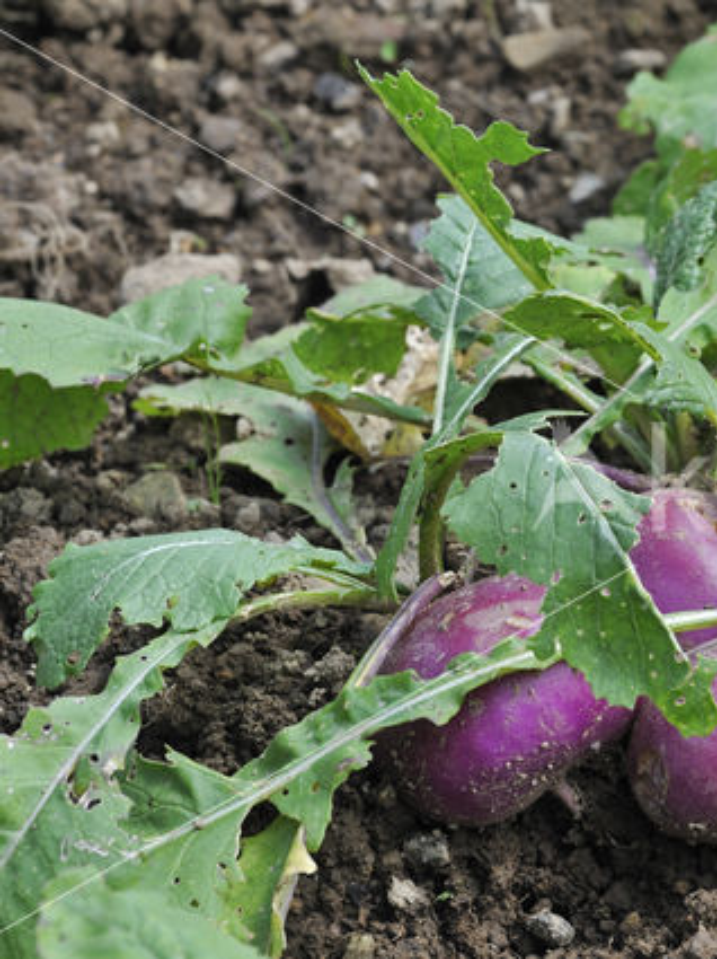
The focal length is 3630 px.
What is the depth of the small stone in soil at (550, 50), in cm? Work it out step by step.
Edge pixels: (504, 59), (586, 31)
Actual span ≈ 2.9 cm
Span in the image = √((586 − 504)² + (59 − 31)²) = 87 px
Depth = focal length × actual span / span in the image = 3630 × 2.9 / 87 = 121.0 cm
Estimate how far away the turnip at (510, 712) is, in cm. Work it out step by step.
Edge pixels: (406, 797), (581, 674)
Actual span ≈ 5.3 cm
Span in the image = √((581 − 406)² + (797 − 674)²) = 214 px
Depth = focal length × actual span / span in the image = 3630 × 5.3 / 214 = 89.9 cm
